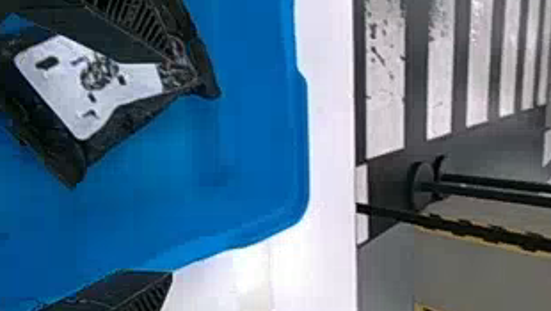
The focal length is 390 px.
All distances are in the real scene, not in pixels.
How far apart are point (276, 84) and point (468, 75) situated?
2984mm

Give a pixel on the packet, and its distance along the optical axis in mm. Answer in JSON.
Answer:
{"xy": [98, 84], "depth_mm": 244}

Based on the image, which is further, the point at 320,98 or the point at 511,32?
the point at 511,32

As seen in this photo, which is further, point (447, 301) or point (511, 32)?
point (511, 32)

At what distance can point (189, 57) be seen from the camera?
28.3 cm

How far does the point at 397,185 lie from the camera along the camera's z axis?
2185 millimetres

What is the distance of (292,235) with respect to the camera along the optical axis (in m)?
0.43

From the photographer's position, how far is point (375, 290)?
2.10m

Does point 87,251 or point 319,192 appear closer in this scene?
point 87,251

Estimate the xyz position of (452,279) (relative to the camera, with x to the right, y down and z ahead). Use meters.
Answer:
(1.085, 0.766, 2.241)

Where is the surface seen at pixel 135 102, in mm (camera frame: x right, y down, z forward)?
(-90, -34, 259)

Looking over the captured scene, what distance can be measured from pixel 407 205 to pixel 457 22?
134.7cm

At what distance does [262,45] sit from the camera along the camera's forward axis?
0.31 metres

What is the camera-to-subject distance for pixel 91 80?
9.50 inches

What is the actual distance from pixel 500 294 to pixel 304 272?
83.75 inches

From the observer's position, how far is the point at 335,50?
0.46 m

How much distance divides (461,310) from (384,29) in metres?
1.73

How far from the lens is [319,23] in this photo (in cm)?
43.2
